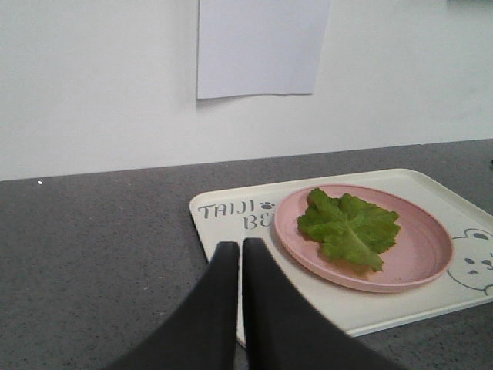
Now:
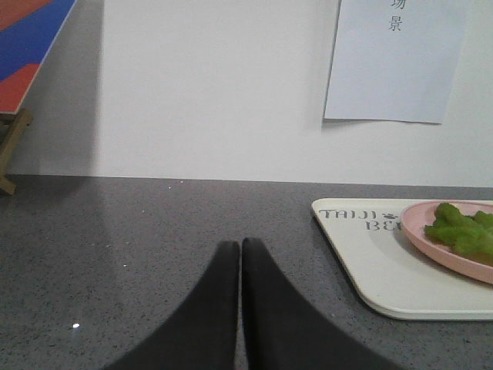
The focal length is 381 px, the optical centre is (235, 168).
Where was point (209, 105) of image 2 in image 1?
[59, 92]
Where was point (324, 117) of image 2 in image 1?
[198, 97]
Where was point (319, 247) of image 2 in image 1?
[196, 265]
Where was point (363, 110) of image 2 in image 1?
[237, 86]
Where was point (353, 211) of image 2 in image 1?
[232, 204]
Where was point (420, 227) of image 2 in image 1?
[294, 220]
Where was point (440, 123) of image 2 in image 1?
[312, 93]
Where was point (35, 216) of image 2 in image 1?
out of view
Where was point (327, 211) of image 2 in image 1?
[207, 208]
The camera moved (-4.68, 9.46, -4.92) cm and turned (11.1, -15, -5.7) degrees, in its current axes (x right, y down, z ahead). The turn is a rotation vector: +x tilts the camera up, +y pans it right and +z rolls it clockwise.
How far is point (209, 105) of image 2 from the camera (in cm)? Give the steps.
Match in image 1: (59, 92)
Lens distortion: small
Corrected for the turn = (59, 92) rotated by (-11.1, 15, 5.7) degrees = (176, 159)
Shift in y = 159 - 105 = 54 px
Pixels from centre = 159 - 168 = -9 px
Depth = (focal length × move down - pixels from centre × move ahead) / shift = (381 × 9.46 - (-9) × (-4.92)) / 54 = (3604.26 - 44.28) / 54 = 3559.98 / 54 = 65.9 cm
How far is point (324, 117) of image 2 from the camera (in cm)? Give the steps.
Match in image 1: (198, 97)
Lens distortion: small
Corrected for the turn = (198, 97) rotated by (-11.1, 15, 5.7) degrees = (302, 173)
Shift in y = 173 - 117 = 56 px
Pixels from centre = 173 - 168 = 5 px
Depth = (focal length × move down - pixels from centre × move ahead) / shift = (381 × 9.46 - 5 × (-4.92)) / 56 = (3604.26 - (-24.6)) / 56 = 3628.86 / 56 = 64.8 cm
